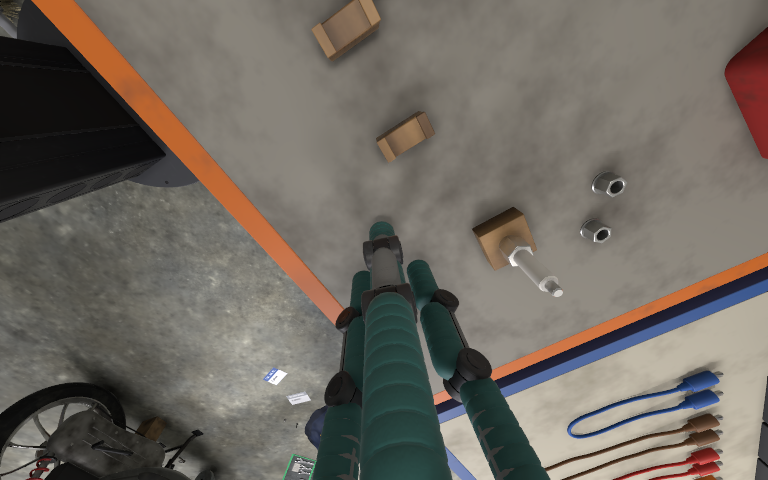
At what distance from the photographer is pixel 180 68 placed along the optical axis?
156 mm

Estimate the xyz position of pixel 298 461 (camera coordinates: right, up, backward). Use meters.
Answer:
(-0.548, -1.418, -1.778)

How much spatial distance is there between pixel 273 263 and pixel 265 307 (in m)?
0.236

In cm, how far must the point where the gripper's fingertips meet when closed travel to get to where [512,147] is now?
11.8

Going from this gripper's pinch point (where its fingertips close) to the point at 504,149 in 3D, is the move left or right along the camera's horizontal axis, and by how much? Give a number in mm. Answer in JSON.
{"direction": "right", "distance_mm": 78}

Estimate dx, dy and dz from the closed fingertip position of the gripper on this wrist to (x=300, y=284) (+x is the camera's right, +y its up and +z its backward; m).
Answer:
(-0.071, -0.017, -0.051)

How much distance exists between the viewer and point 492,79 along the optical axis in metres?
0.168

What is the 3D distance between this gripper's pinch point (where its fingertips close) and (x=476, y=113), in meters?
0.114

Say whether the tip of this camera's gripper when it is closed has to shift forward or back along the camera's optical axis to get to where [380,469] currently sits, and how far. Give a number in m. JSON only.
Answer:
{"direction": "back", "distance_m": 0.131}

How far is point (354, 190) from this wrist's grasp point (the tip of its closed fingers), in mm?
62

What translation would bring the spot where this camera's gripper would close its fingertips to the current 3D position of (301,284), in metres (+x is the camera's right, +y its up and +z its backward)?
(-0.071, -0.017, -0.051)

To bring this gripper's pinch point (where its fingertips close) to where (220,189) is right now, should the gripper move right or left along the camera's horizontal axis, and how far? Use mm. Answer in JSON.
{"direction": "left", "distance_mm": 114}

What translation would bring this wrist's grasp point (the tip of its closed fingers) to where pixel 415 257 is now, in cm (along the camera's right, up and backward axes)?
(2.2, 0.6, -4.7)

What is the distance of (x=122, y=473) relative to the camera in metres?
1.191

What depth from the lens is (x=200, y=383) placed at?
4.632 ft

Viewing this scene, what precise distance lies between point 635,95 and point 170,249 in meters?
1.334

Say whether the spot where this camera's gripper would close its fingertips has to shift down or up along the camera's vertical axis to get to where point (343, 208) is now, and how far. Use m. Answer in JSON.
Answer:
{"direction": "up", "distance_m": 0.042}

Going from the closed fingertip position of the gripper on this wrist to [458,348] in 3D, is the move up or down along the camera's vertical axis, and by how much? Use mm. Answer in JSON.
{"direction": "down", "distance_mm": 28}

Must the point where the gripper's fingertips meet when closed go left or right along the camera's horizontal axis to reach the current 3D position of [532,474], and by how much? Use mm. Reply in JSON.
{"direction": "right", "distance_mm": 41}

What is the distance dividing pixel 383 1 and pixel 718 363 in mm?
486
